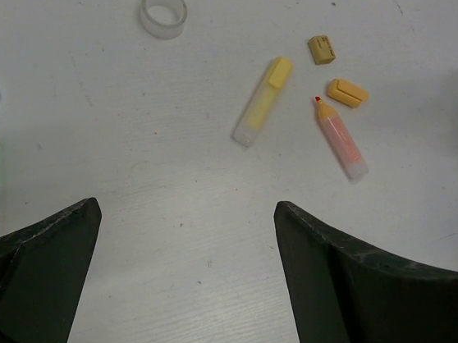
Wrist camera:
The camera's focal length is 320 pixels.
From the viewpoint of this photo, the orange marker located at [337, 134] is 36.3 cm away.
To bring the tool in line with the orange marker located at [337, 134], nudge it right.
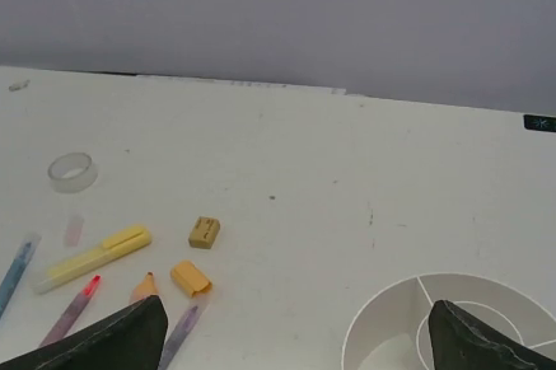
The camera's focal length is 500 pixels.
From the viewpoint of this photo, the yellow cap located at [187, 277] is 45.9 cm away.
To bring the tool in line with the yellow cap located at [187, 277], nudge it left.
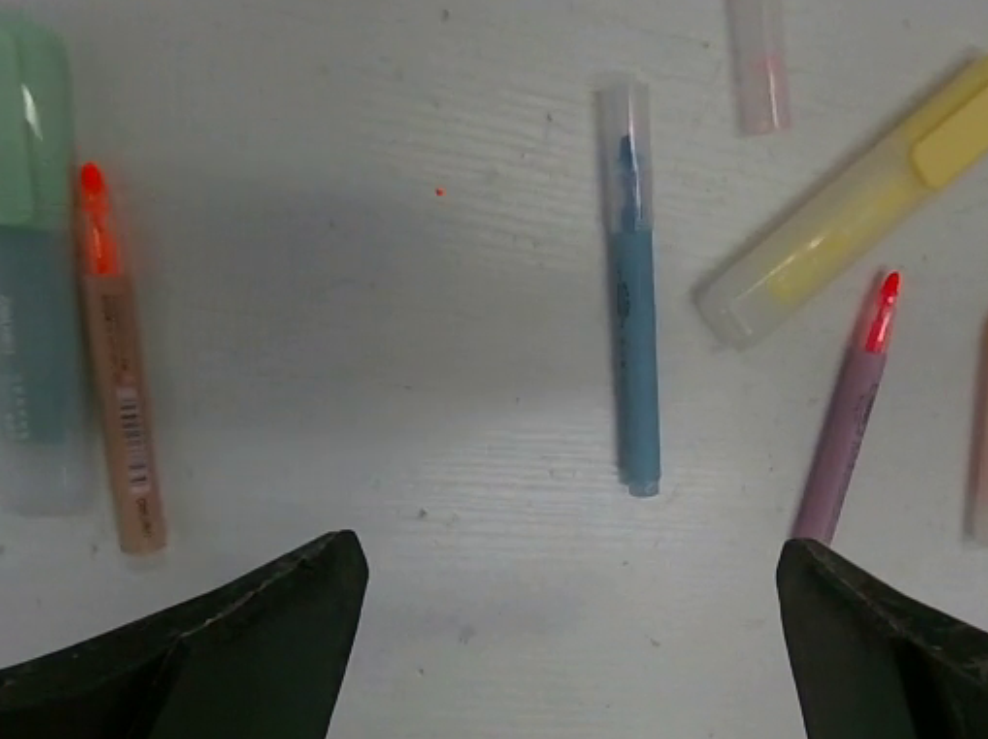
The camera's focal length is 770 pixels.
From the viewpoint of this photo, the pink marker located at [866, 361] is 24.6 cm away.
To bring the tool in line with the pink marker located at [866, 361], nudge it right.
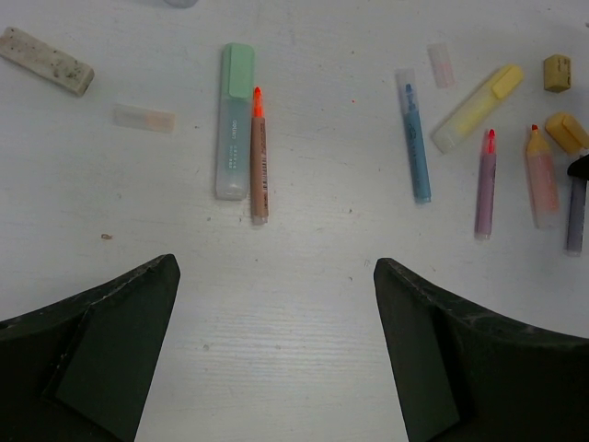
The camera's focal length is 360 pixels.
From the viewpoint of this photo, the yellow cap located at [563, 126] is 35.3 cm away.
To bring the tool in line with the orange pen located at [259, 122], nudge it left.
